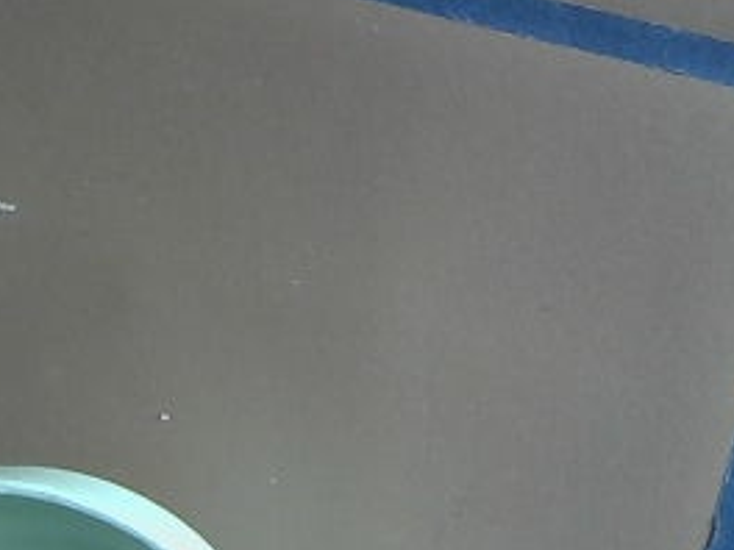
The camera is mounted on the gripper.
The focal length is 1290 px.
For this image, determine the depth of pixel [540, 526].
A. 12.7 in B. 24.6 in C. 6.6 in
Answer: A
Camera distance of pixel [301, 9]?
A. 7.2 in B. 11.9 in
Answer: B
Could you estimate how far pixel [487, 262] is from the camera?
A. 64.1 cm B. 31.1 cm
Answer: B
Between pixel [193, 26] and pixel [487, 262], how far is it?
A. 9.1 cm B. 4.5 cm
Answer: A
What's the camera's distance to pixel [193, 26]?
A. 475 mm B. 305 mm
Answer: B
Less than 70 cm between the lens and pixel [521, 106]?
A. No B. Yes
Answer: B
